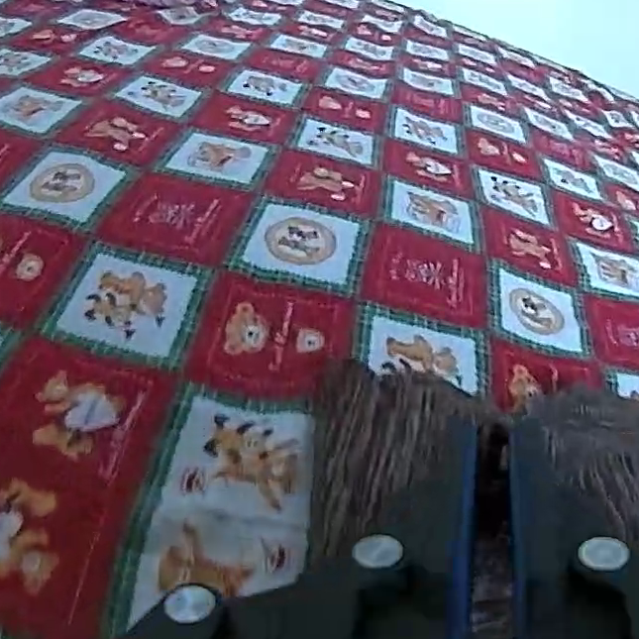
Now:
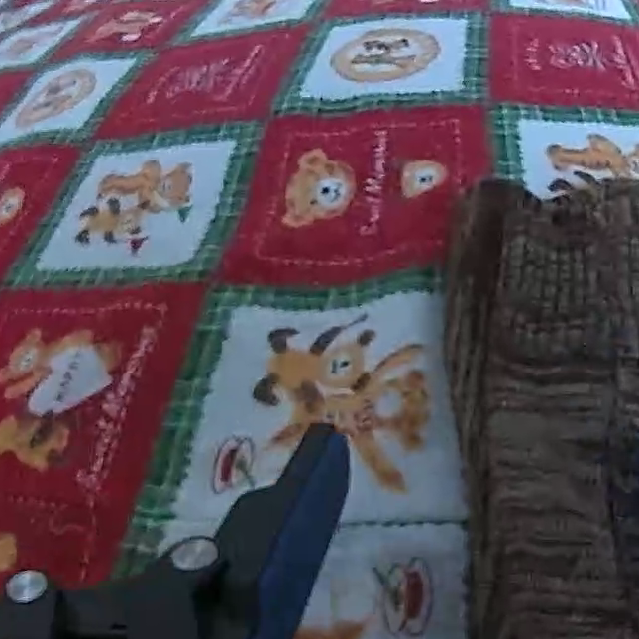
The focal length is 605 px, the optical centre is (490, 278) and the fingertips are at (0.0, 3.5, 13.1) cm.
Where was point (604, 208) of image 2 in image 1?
[409, 389]
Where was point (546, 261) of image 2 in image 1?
[370, 414]
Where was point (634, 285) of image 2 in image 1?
[414, 436]
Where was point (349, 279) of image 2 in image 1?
[260, 395]
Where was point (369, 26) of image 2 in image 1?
[293, 211]
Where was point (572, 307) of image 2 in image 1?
[378, 441]
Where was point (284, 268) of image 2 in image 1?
[223, 378]
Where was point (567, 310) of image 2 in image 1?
[375, 442]
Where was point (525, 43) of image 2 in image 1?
[392, 254]
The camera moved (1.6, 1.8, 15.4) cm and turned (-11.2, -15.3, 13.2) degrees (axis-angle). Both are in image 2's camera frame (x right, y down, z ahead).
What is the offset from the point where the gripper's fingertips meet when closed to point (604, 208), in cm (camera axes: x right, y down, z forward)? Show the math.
Match in image 1: (409, 389)
Lens distortion: too large to triangulate
Depth: about 19.0 cm
Right of the camera = (x - centre x) * depth / focal length = (604 - 490) * 19.0 / 605 = 3.6 cm
Down from the camera = (y - centre y) * depth / focal length = (208 - 278) * 19.0 / 605 = -2.2 cm
From the fingertips = (right, down, depth) - fingertips = (3.6, -2.2, 19.0) - (0.0, 3.5, 13.1) = (3.6, -5.7, 5.9) cm
Between the fingers? no
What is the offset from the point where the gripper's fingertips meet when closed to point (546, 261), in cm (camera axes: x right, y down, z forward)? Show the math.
Match in image 1: (370, 414)
Lens distortion: too large to triangulate
Depth: about 17.0 cm
Right of the camera = (x - centre x) * depth / focal length = (546 - 490) * 17.0 / 605 = 1.6 cm
Down from the camera = (y - centre y) * depth / focal length = (261 - 278) * 17.0 / 605 = -0.5 cm
From the fingertips = (right, down, depth) - fingertips = (1.6, -0.5, 17.0) - (0.0, 3.5, 13.1) = (1.6, -4.0, 3.9) cm
Between the fingers? no
